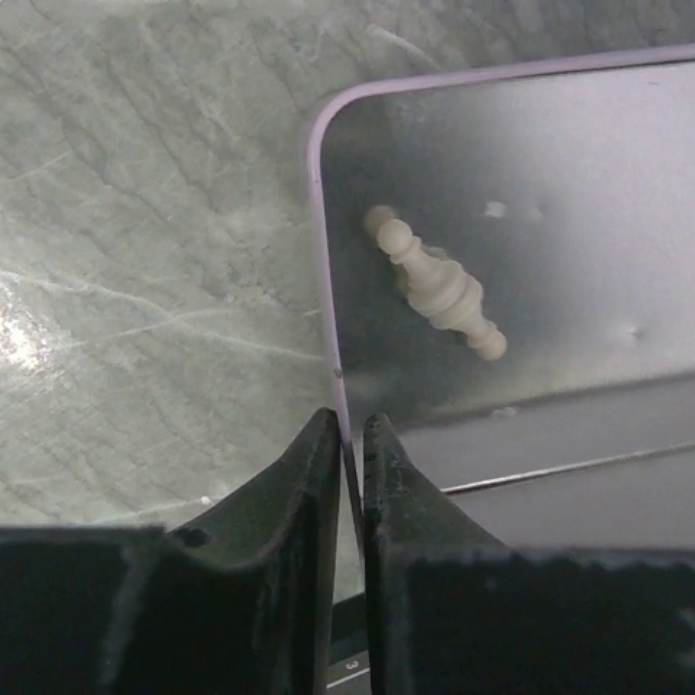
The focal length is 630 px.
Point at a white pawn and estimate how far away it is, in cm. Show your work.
Location: (443, 290)
Opposite edges: (367, 226), (506, 346)
Apparent size = √((506 − 367)² + (346 − 226)²) = 184 px
Physical size ≈ 5.2 cm
Depth = focal length × physical size ÷ apparent size = 630 × 5.2 ÷ 184 = 17.8 cm
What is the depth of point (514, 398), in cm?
18.7
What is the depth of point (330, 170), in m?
0.155
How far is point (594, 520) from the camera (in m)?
0.182
